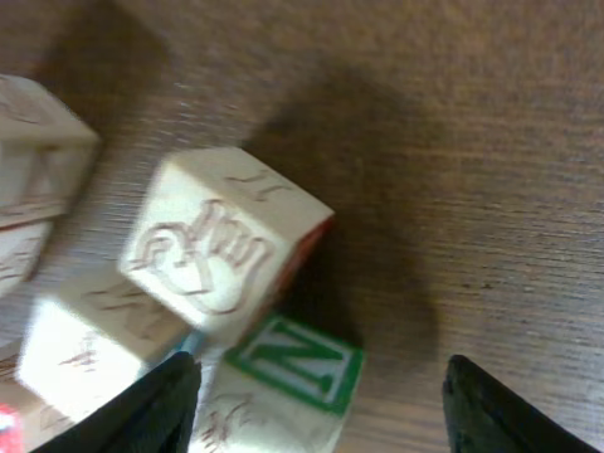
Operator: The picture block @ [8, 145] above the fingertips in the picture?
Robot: yes
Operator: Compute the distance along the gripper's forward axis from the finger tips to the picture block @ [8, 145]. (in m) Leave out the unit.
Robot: 0.018
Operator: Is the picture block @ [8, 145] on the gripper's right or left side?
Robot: left
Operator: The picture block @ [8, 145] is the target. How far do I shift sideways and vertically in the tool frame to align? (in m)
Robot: 0.070 to the left, 0.050 up
